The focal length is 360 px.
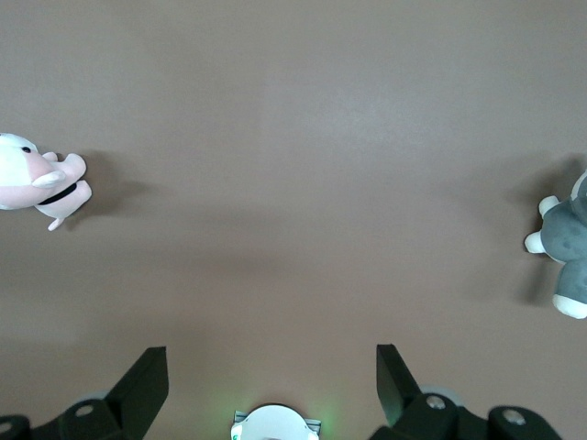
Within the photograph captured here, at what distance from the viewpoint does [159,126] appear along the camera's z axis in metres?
0.65

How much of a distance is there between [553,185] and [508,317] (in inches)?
10.53

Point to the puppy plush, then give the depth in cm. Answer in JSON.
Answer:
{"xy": [37, 189], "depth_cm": 54.7}

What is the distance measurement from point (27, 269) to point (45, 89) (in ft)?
1.16

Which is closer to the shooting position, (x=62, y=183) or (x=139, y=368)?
(x=139, y=368)

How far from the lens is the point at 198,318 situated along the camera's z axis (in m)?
0.72

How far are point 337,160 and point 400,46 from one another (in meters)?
0.22

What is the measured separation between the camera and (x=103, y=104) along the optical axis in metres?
0.65

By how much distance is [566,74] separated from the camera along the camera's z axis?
61.5cm

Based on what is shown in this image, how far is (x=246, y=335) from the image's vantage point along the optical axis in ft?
2.36

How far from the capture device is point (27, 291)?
71.5 centimetres

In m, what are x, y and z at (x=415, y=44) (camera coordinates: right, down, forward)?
(0.208, -0.308, 0.613)

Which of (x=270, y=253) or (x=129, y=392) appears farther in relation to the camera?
(x=270, y=253)

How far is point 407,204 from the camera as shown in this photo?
664 millimetres

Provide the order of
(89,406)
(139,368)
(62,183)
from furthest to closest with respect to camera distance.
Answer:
(62,183) → (139,368) → (89,406)

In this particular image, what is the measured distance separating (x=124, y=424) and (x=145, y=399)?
1.5 cm

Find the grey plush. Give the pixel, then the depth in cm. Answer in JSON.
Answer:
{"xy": [565, 252], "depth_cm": 61.1}

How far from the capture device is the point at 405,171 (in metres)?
0.65

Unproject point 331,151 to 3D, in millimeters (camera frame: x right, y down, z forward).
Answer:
(66, -128, 650)
